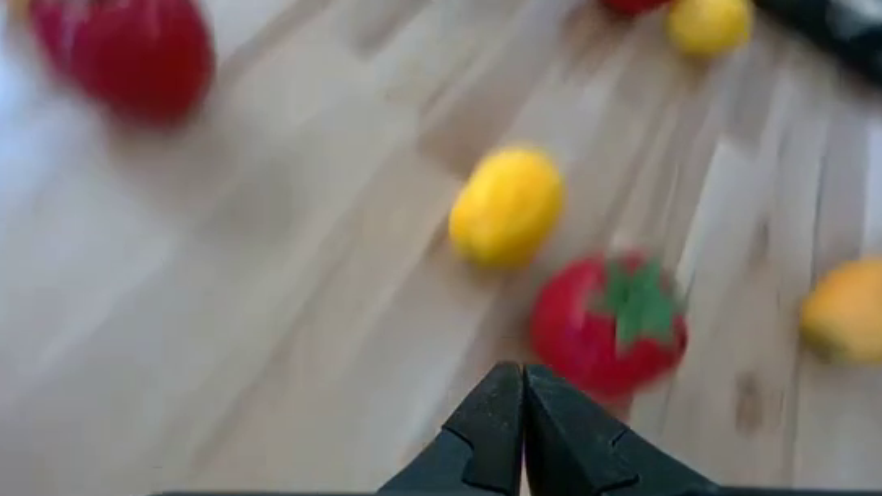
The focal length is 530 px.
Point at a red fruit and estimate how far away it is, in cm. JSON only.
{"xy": [608, 326], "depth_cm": 20.8}
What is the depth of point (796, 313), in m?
0.332
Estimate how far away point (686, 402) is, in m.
0.276
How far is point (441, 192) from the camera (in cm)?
28.6
